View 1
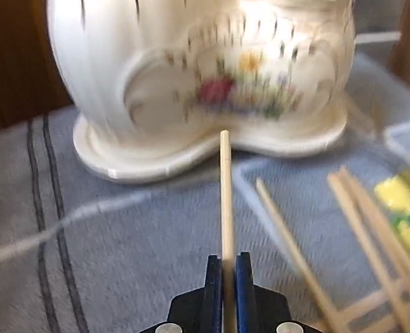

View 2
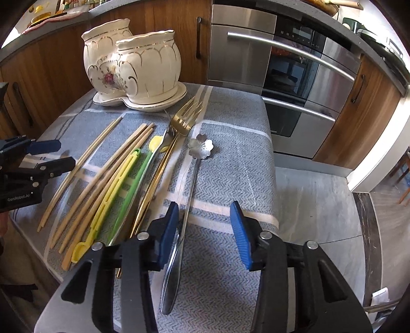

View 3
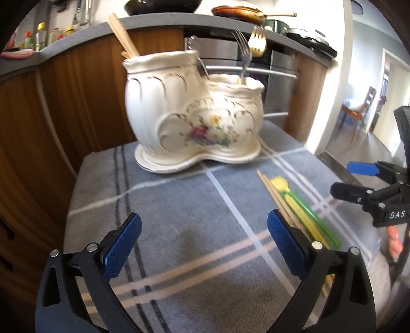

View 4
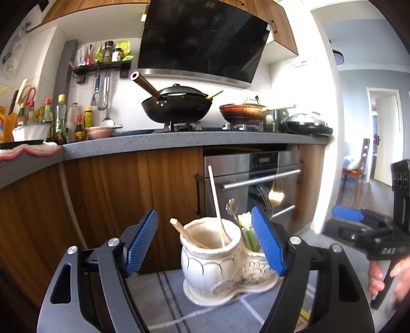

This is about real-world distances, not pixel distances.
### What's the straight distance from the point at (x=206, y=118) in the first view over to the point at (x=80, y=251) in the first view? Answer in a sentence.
The estimated distance from the point at (x=80, y=251) in the first view to the point at (x=206, y=118) in the first view is 10 cm.

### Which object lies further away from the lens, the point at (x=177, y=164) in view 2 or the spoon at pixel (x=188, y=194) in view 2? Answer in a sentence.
Ranking the point at (x=177, y=164) in view 2 and the spoon at pixel (x=188, y=194) in view 2 by depth, the farther comes out as the point at (x=177, y=164) in view 2.

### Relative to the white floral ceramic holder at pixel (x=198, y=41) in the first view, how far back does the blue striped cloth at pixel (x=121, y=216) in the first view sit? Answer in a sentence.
Along the optical axis, the blue striped cloth at pixel (x=121, y=216) in the first view is offset behind the white floral ceramic holder at pixel (x=198, y=41) in the first view by 5 cm.

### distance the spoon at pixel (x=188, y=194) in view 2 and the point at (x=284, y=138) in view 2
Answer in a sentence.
The actual distance between the spoon at pixel (x=188, y=194) in view 2 and the point at (x=284, y=138) in view 2 is close to 67 cm.

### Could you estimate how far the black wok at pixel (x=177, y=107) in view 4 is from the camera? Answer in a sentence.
The black wok at pixel (x=177, y=107) in view 4 is at a depth of 62 cm.

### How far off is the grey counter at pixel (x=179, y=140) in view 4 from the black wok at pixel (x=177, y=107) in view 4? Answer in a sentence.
The distance of the black wok at pixel (x=177, y=107) in view 4 from the grey counter at pixel (x=179, y=140) in view 4 is about 25 cm.

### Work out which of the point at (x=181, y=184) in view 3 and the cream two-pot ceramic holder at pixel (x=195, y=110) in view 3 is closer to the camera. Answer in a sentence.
Of the point at (x=181, y=184) in view 3 and the cream two-pot ceramic holder at pixel (x=195, y=110) in view 3, the camera is closer to the cream two-pot ceramic holder at pixel (x=195, y=110) in view 3.

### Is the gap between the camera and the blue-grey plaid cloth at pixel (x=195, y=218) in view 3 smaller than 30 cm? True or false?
true

